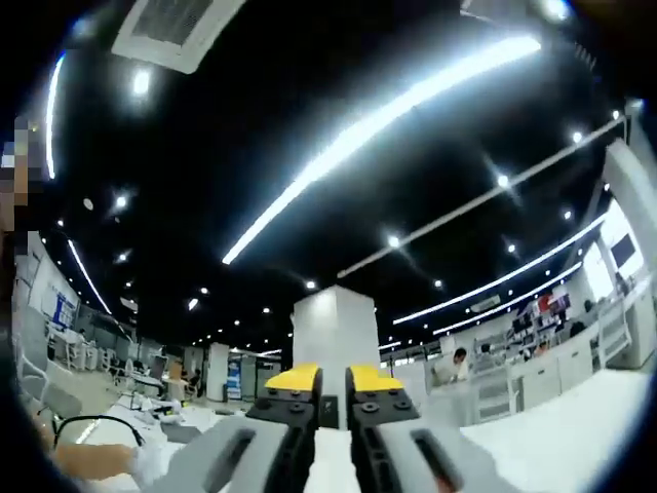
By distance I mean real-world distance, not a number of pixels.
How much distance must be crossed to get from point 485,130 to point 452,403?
255.5 cm

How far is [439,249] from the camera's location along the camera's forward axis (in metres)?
3.35

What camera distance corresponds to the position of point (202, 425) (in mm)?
732

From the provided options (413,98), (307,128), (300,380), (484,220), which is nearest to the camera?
(300,380)

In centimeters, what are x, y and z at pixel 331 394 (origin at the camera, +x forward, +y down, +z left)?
(256.9, 183.6, -0.6)

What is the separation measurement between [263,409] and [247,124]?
2.17m

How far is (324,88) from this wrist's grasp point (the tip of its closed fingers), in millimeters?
1953

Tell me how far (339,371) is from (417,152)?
9.590 ft

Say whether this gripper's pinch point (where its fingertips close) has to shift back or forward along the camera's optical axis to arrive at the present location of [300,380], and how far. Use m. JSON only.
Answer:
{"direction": "back", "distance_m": 0.043}

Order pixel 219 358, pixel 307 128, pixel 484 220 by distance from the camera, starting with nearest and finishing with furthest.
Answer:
pixel 307 128 < pixel 484 220 < pixel 219 358

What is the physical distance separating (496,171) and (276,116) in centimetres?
265.4

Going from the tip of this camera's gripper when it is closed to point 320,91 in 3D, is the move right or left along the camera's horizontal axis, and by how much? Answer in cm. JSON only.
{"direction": "left", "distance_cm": 9.4}

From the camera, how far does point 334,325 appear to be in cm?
320.6

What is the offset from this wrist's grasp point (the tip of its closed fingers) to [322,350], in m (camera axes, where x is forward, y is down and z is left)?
(2.932, 1.290, 0.128)

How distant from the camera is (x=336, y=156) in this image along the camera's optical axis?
162.0 cm

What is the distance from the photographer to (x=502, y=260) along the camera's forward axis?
11.739ft

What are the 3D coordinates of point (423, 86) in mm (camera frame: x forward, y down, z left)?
(1067, -1259, -669)

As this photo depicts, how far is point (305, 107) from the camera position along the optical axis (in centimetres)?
152.8

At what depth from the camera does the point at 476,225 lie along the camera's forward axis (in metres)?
2.88

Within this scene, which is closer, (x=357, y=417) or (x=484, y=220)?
(x=357, y=417)

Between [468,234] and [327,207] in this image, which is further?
[468,234]

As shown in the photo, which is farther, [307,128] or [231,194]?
[231,194]

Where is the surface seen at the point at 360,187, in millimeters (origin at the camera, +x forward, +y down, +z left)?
(2353, -844, -345)

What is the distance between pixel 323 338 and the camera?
3175mm

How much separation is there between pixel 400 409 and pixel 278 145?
2.20m

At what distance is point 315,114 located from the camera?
62.58 inches

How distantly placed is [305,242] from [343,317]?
4.324ft
